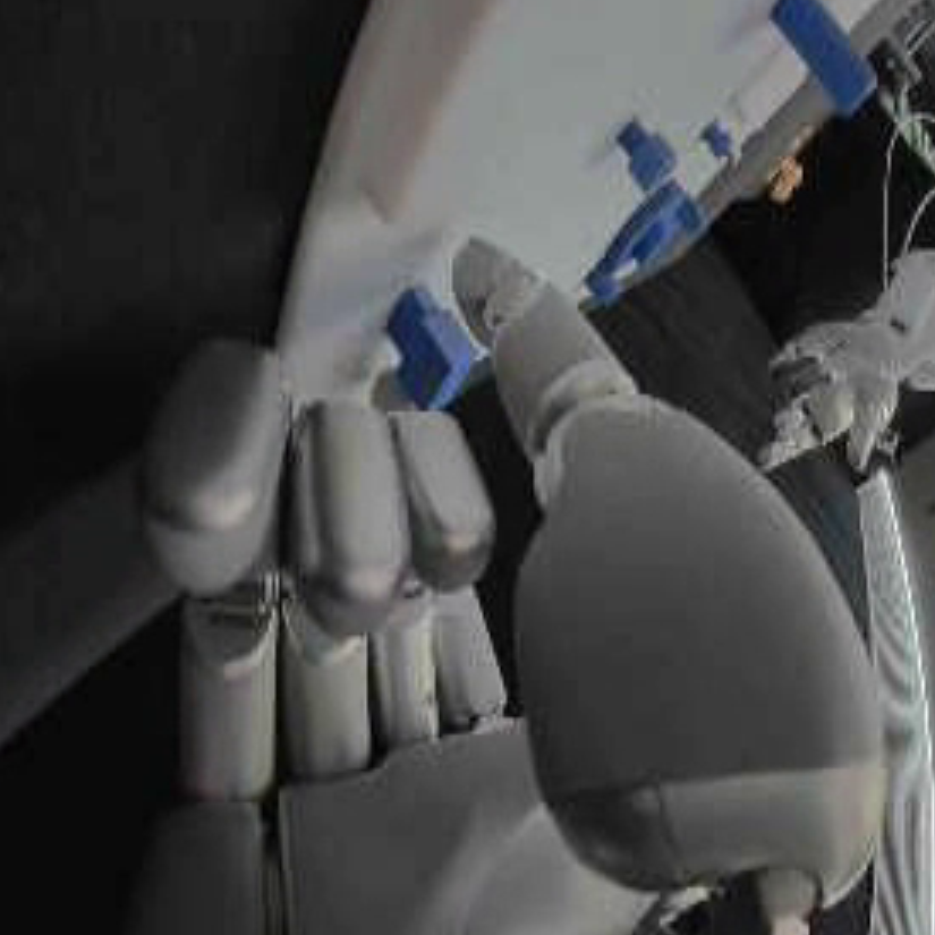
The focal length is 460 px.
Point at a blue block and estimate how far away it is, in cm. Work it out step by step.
Pixel: (436, 351)
Endpoints: (393, 318), (460, 385)
Size in pixels = sqrt((460 - 393)^2 + (385 - 318)^2) = 95 px
Actual size ≈ 2.6 cm
Depth = focal length * actual size / size in pixels = 460 * 2.6 / 95 = 12.6 cm
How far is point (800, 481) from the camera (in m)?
1.81
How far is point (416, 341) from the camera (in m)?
0.13
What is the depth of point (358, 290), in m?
0.11
